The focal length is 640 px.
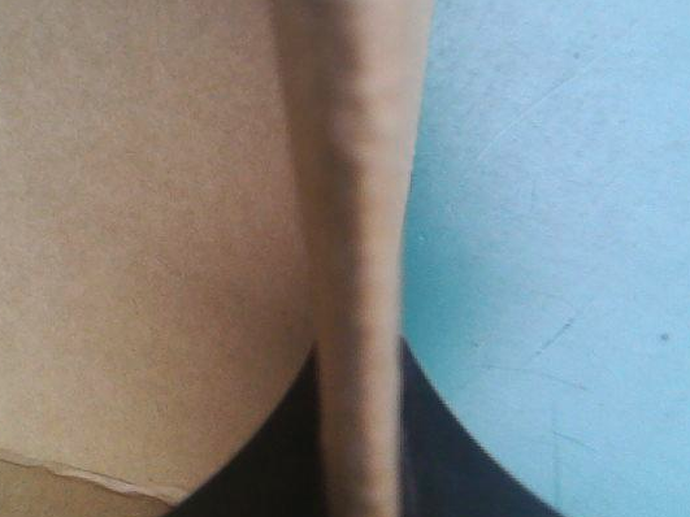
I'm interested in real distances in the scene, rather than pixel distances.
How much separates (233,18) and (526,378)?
17.9cm

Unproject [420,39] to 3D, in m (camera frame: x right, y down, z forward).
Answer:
(0.030, -0.088, 0.251)

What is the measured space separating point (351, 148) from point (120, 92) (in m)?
0.088

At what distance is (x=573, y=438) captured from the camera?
0.265 meters

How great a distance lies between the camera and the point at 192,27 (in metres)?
0.213

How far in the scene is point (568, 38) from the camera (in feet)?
0.806

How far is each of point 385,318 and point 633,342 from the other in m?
0.099

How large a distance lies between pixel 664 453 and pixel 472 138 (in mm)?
147

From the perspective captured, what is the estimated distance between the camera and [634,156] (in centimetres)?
24.9

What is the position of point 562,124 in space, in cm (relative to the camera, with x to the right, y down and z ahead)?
(8.6, -5.3, 25.0)

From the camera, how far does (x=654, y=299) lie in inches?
10.05

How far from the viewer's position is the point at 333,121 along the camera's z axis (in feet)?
0.824

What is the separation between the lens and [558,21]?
24.5 cm

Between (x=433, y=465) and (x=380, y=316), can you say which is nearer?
(x=433, y=465)

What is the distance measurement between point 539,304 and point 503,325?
0.66 inches

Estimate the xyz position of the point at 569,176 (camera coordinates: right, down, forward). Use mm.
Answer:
(89, -33, 252)

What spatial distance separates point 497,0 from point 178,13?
4.82 inches

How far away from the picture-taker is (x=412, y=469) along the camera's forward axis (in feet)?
0.271

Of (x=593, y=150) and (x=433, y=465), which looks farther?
(x=593, y=150)

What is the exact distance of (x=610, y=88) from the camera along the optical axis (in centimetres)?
24.6
